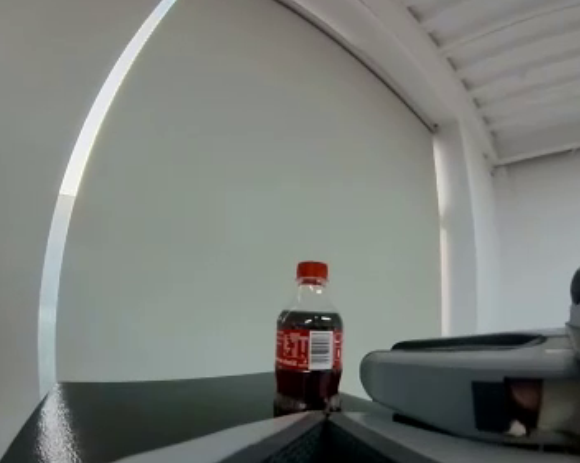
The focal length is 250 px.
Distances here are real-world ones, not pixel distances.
| est. distance point column 452, row 157 to point column 320, row 432 | 204 cm. |
| point column 167, row 99 observed depth | 68 cm. |
| extra depth of point column 338, row 86 over point column 163, row 121 | 48 cm. |
